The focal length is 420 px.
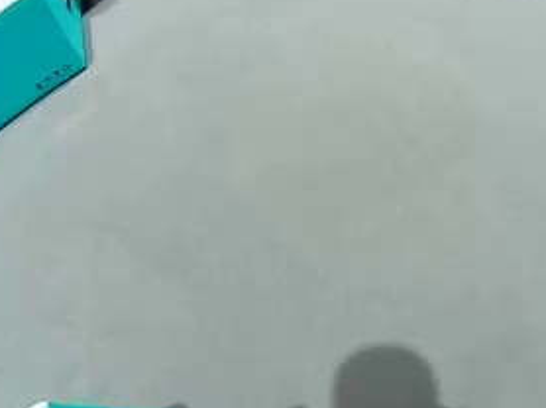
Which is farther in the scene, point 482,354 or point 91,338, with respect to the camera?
point 91,338

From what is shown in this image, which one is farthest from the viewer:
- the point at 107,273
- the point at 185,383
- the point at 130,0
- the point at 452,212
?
the point at 130,0

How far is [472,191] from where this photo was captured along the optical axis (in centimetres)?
30.7

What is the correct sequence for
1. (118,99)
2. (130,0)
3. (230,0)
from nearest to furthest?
(118,99), (230,0), (130,0)

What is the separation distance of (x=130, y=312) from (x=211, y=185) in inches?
4.79

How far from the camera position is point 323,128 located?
35.7 centimetres

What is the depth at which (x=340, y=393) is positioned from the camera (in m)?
0.254

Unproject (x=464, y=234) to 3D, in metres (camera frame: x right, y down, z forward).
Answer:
(0.144, 0.020, 0.291)

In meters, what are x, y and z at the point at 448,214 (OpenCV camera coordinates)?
(0.134, 0.006, 0.301)

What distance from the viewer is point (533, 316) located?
251mm

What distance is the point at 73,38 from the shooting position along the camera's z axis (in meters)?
0.442

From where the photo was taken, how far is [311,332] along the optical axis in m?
0.277

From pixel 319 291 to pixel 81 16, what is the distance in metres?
0.545

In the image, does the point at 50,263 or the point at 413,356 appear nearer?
the point at 413,356

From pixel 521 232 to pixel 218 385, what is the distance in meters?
0.258

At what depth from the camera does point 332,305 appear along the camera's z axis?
0.283 meters

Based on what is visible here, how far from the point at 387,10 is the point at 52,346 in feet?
1.555

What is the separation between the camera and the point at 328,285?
0.291m

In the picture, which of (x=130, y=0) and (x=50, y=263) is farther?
(x=130, y=0)

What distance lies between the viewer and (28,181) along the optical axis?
400mm

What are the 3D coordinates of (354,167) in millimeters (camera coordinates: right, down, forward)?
(65, -30, 334)

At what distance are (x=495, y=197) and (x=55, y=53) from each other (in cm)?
49.2

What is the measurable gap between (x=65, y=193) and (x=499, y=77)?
0.441 metres
